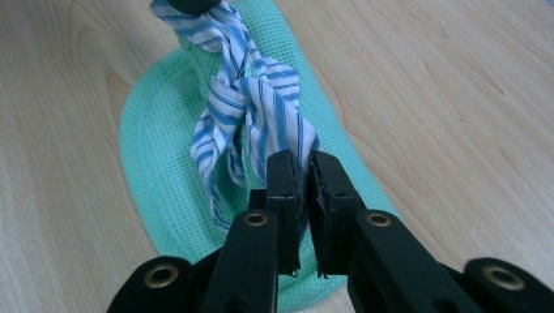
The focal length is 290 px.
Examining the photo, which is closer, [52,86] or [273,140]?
[273,140]

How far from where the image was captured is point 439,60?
9.86 inches

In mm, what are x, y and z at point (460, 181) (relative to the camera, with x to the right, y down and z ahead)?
(128, 18, 196)

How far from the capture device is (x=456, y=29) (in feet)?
0.908

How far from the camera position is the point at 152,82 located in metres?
0.180

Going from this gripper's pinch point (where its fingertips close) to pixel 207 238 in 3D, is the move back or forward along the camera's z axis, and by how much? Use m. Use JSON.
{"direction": "forward", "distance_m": 0.033}

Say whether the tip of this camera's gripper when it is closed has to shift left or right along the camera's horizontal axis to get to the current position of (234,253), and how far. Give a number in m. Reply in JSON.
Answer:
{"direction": "left", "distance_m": 0.017}

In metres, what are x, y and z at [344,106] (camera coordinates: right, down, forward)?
(0.049, -0.036, 0.206)

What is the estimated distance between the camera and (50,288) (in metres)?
0.126

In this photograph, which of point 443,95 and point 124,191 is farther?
point 443,95

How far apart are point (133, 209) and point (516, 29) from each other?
15.56 inches

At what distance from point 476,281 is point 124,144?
16.7 centimetres

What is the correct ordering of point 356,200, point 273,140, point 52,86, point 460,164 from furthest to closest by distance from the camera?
point 460,164 > point 52,86 > point 273,140 > point 356,200

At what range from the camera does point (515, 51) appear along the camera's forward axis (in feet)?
0.918

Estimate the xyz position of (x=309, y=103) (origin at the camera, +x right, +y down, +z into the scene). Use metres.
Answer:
(0.020, -0.033, 0.179)

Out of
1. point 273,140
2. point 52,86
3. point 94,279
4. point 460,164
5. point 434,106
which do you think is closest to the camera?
point 273,140

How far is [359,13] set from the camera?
0.258 m

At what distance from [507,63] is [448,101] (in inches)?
3.91

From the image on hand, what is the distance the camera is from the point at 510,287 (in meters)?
0.052

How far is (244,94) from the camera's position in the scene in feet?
0.336

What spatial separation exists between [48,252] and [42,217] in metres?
0.018

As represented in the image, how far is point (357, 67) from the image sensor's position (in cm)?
22.6

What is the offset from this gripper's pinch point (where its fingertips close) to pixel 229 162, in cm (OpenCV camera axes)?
(-2.9, -0.4, 1.1)

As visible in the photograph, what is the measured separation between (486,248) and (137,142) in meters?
0.222

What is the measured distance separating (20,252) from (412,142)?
0.767 feet

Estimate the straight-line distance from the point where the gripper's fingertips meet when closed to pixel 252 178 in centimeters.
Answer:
1.9

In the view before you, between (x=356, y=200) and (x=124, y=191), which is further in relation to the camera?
(x=124, y=191)
